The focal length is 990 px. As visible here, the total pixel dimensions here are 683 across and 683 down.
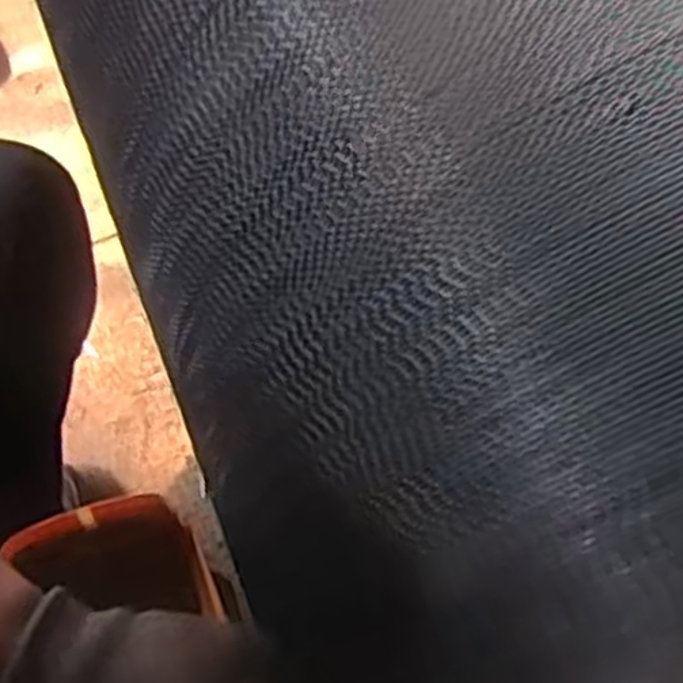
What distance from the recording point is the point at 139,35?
0.547 meters

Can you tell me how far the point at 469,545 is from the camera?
416 mm

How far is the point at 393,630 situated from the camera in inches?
16.89

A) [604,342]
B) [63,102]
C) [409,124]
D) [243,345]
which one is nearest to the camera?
[604,342]

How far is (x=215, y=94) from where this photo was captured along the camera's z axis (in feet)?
1.670

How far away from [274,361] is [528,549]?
0.155 m

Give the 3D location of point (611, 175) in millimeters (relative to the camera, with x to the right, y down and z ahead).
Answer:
(108, -67, 401)

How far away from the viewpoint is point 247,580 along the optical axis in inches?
18.11

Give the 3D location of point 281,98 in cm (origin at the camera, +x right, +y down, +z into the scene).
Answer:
(-2.9, -11.9, 47.8)

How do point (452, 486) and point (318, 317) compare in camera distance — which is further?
point (318, 317)

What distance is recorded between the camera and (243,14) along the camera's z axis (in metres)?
0.492

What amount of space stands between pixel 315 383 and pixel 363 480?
50mm

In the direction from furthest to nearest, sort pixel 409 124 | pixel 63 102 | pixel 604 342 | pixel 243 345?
1. pixel 63 102
2. pixel 243 345
3. pixel 409 124
4. pixel 604 342

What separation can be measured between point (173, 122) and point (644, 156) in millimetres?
259

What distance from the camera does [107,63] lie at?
58.2 cm

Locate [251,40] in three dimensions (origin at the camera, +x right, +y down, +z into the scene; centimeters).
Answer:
(-4.5, -15.2, 49.0)

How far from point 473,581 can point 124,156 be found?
0.333 meters

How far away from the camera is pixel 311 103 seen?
0.468 metres

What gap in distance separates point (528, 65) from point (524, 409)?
14.5 centimetres

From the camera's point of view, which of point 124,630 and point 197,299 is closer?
point 124,630

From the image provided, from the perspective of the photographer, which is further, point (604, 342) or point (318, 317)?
point (318, 317)

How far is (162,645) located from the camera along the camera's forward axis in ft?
1.383

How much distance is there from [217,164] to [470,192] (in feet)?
0.493
